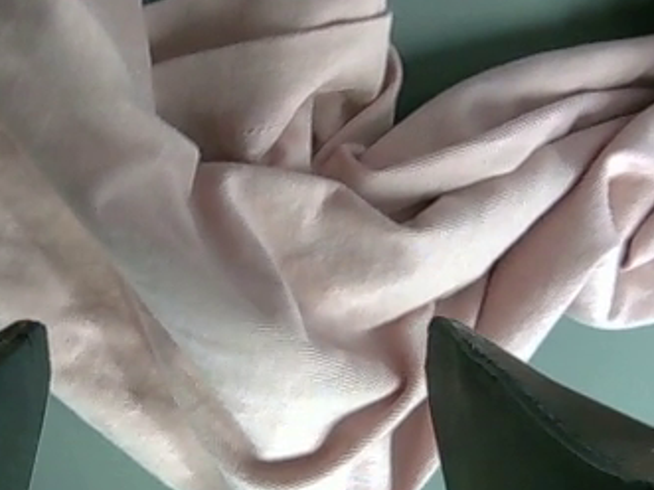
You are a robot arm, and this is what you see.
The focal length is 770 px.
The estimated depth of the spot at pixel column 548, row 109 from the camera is 21.7 cm.
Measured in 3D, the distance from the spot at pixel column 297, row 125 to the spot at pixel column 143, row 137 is 5.7 cm.
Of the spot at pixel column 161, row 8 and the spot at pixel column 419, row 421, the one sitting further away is the spot at pixel column 419, row 421.
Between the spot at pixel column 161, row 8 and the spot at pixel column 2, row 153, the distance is 5.0 cm.
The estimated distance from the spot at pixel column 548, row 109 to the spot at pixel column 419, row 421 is 9.3 cm.
